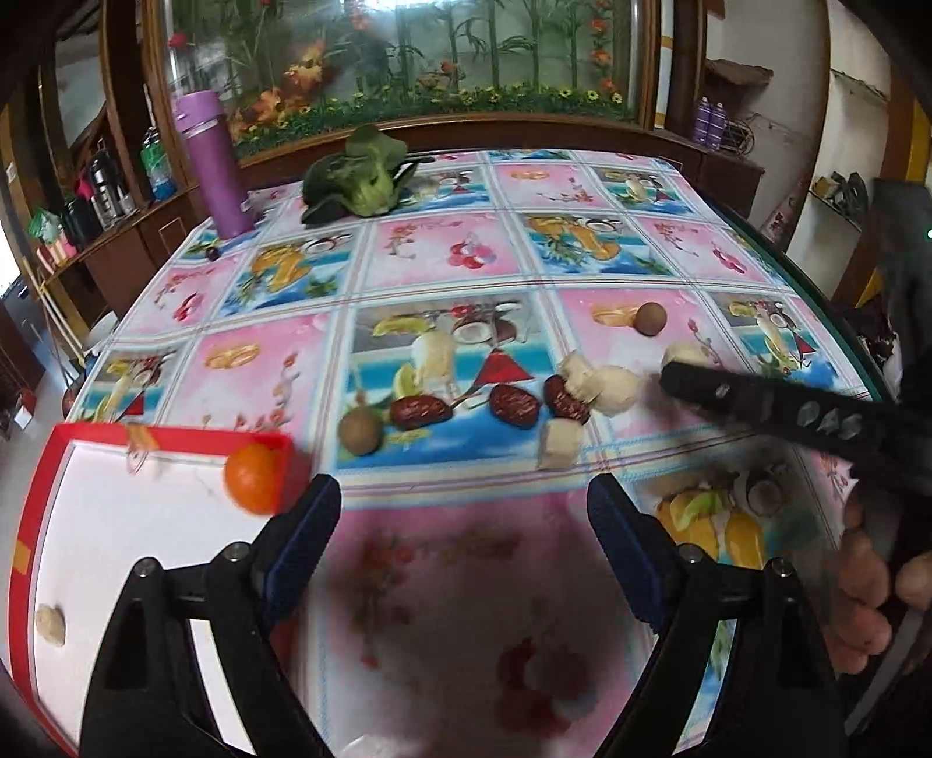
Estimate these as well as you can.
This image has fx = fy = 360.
In this photo, the way the brown fruit at x=512, y=406 must go, left or right, to reach the orange at x=250, y=472 is left.
From the camera's view, relative to the orange at x=250, y=472, the pale rough fruit at x=619, y=393 is on the right.
